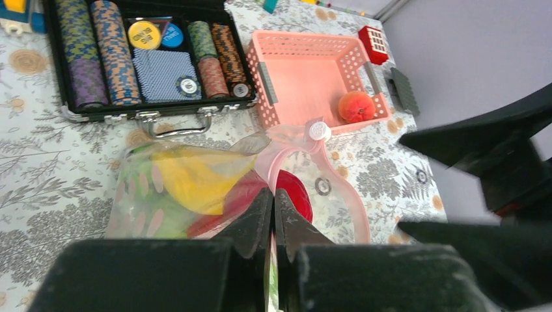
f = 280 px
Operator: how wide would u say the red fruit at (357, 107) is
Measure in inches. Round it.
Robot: Maybe 3 in.
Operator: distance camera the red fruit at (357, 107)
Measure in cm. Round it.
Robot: It's about 61 cm away.
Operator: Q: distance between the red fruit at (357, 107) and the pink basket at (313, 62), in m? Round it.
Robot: 0.16 m or so.
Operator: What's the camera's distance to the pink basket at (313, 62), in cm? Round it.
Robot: The depth is 68 cm.
